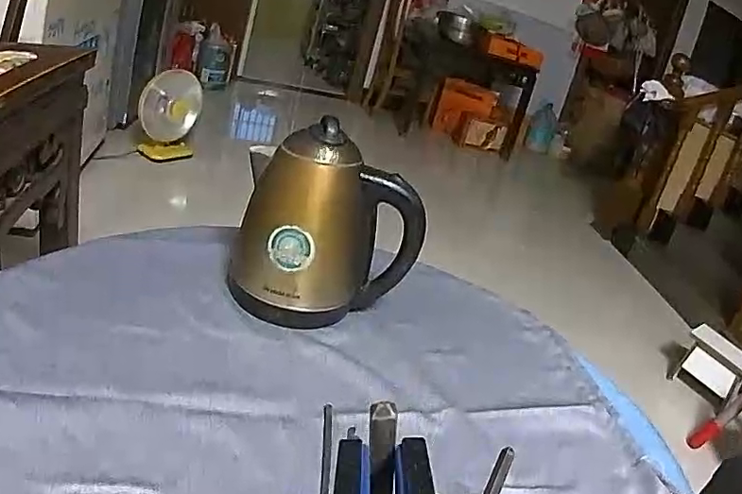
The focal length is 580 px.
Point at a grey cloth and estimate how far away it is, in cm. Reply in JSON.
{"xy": [109, 396], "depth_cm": 50.1}
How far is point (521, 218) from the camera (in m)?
3.144
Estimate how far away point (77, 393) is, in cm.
49.2
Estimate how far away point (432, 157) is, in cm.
369.5
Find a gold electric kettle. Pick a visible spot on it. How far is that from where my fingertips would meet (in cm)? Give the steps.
Where the fingertips would meet: at (369, 457), depth ≈ 13.1 cm
Gold electric kettle: at (312, 235), depth ≈ 62.6 cm
Ahead = object depth - fingertip depth = 62.6 - 13.1 = 49.5 cm
Right of the fingertips ≈ -6.3 cm
Down from the fingertips ≈ -11.2 cm
Distance = √(ahead² + right² + down²) = √(49.5² + (-6.3)² + (-11.2)²) = 51.1 cm
